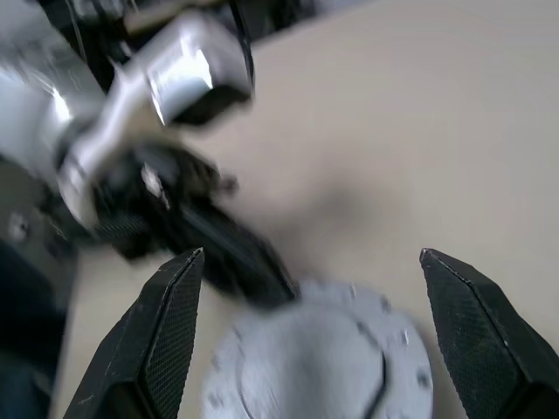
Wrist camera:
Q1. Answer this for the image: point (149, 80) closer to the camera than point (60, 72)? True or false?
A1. True.

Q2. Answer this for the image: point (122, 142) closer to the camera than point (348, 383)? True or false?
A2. False.

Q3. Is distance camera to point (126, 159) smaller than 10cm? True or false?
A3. False.

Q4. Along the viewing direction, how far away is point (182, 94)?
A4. 13.3cm.

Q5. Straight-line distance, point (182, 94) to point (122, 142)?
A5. 3.7cm.

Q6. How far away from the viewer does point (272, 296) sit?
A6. 14.5cm.

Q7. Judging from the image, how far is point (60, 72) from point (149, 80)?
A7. 8.4cm.

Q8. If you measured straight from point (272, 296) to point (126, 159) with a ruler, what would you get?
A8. 8.8cm.

